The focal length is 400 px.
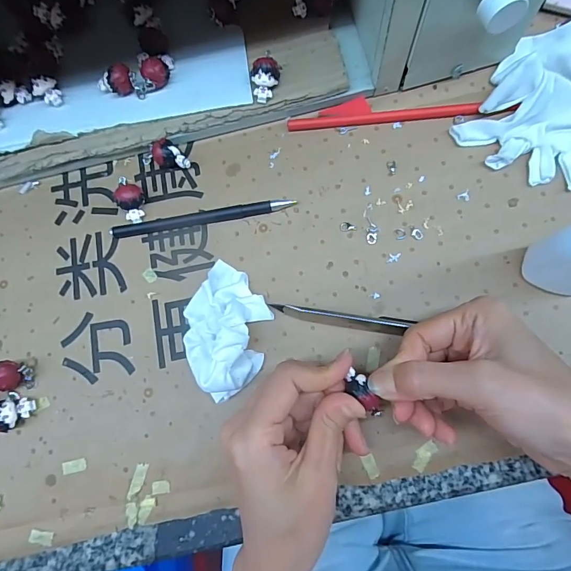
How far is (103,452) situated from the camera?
0.266m

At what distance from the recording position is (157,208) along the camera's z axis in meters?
0.303

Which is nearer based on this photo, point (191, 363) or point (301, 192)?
point (191, 363)

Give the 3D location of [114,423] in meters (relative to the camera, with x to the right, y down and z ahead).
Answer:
(-0.116, 0.094, 0.269)

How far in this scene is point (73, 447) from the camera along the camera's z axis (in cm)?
26.8

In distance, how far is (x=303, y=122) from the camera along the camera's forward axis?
30.7 cm

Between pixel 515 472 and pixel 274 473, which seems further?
pixel 515 472

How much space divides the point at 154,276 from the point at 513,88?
11.52 inches

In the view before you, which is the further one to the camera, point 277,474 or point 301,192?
point 301,192

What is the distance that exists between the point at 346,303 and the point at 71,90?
26.7 cm

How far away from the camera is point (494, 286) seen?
0.272 metres

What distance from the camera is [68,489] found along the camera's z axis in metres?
0.264

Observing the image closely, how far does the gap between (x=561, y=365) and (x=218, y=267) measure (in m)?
0.212

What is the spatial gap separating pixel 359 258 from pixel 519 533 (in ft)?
0.943

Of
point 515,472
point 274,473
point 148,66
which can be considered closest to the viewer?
point 274,473

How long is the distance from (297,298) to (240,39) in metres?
0.209

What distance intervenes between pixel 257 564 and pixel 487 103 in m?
0.332

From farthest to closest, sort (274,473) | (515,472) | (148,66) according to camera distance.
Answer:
(148,66) > (515,472) > (274,473)

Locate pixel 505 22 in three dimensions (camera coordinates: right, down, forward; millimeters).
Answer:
(132, -157, 237)

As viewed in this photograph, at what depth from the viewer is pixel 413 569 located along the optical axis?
0.354m

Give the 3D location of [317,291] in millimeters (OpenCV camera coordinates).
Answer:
(22, 4, 280)

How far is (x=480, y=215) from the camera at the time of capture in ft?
0.930

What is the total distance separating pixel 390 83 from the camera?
0.303 metres
